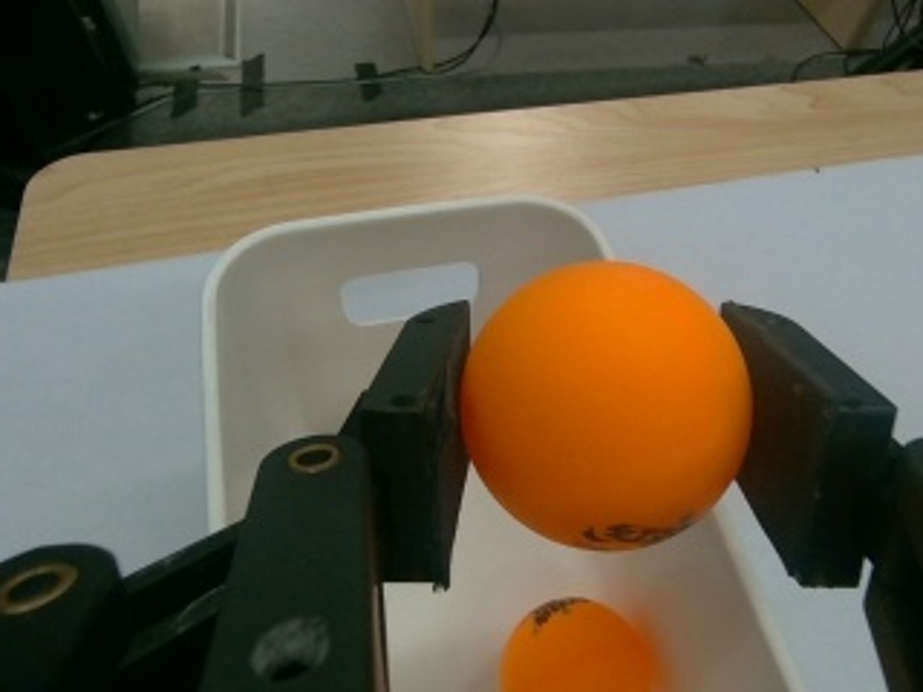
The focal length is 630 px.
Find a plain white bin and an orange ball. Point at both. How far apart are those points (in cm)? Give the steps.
Plain white bin: pixel (315, 286), depth ≈ 17.4 cm
Orange ball: pixel (604, 376), depth ≈ 8.1 cm
Gap in the image plane ≈ 7.2 cm
Depth gap = 17.4 - 8.1 = 9.3 cm
Total distance = √(gap in the image plane² + depth gap²) = √(7.2² + 9.3²) = 11.8 cm
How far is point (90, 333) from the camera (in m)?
0.25
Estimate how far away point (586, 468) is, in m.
0.08
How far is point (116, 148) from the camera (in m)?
1.31
